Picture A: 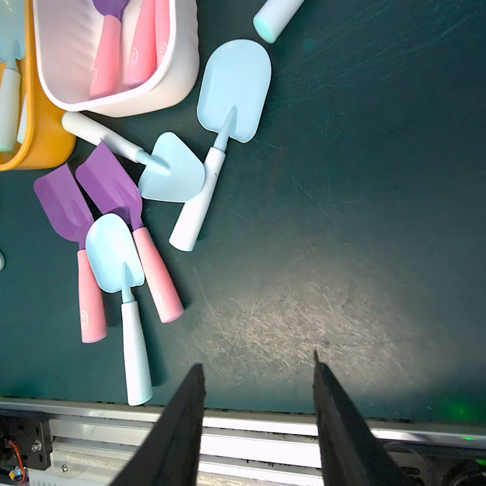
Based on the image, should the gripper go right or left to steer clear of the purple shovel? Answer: right
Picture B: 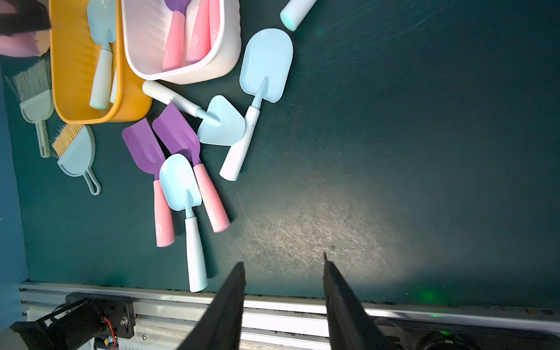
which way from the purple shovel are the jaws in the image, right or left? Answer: right
